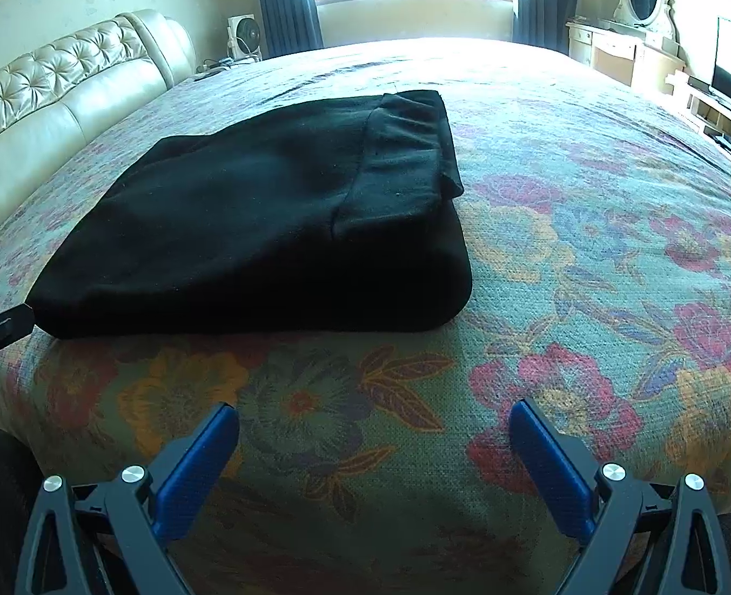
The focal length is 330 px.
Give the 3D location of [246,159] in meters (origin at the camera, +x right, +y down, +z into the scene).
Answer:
(-0.078, -0.090, 0.195)

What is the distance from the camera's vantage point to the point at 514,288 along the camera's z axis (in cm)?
15.4

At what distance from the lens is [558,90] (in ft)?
1.404

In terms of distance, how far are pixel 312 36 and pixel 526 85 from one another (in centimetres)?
264.3

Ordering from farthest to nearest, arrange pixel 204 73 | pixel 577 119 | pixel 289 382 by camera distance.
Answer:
pixel 204 73 > pixel 577 119 > pixel 289 382

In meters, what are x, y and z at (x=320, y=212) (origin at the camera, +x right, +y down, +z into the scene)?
(-0.019, -0.036, 0.136)

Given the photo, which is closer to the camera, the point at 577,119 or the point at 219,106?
the point at 577,119

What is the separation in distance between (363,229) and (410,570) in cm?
12.7

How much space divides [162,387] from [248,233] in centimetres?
8.7

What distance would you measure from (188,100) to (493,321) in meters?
1.030

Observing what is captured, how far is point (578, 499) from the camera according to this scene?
0.057m

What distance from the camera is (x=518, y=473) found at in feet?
0.316

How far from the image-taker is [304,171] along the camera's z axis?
0.171m

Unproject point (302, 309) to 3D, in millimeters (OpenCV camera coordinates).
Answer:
(-28, 5, 148)

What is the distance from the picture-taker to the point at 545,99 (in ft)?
1.238

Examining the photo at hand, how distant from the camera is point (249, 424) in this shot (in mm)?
122

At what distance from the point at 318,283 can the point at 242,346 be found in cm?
4.9

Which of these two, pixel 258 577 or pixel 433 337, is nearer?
pixel 258 577

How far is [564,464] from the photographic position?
0.068 metres

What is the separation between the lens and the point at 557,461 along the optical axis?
0.071 metres

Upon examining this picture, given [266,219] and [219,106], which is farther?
[219,106]

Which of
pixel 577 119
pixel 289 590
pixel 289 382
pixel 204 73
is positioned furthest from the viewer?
pixel 204 73

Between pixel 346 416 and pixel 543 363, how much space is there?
8.4cm
